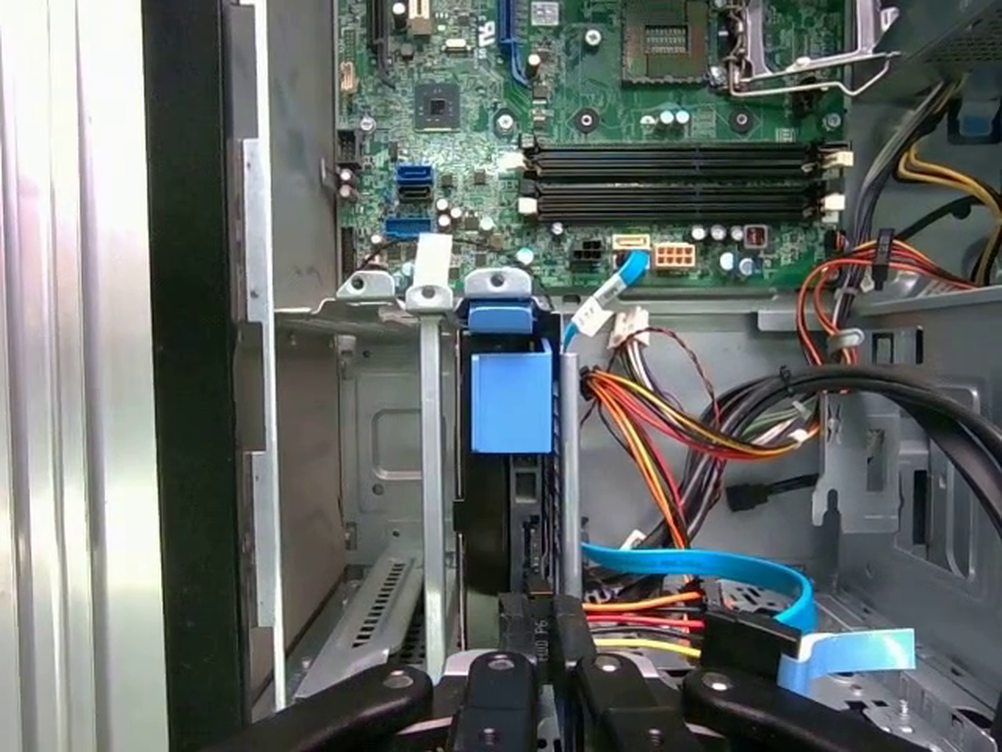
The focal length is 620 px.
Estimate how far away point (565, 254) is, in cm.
30.3
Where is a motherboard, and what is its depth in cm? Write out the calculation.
Pixel: (565, 133)
Edge pixels: (337, 145), (843, 145)
Size in pixels = 843 − 337 = 506 px
True size ≈ 24.0 cm
Depth = focal length × true size / size in pixels = 620 × 24.0 / 506 = 29.4 cm
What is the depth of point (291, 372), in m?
0.242
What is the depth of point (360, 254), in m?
0.303
